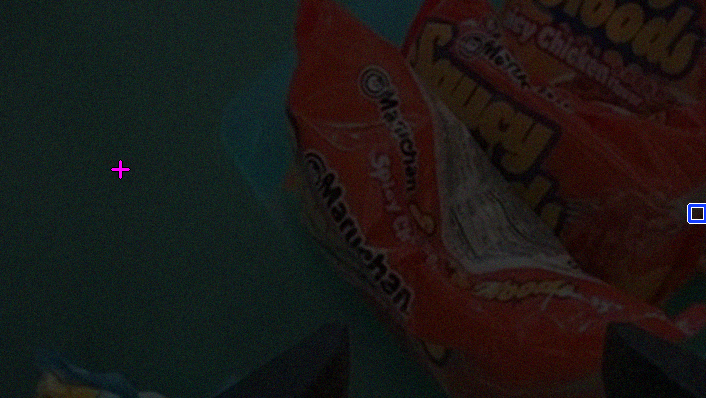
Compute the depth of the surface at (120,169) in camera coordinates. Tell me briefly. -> The depth is 365 millimetres.
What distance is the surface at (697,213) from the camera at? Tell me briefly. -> 181 millimetres from the camera.
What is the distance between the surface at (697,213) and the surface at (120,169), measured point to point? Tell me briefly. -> Estimated: 297 millimetres.
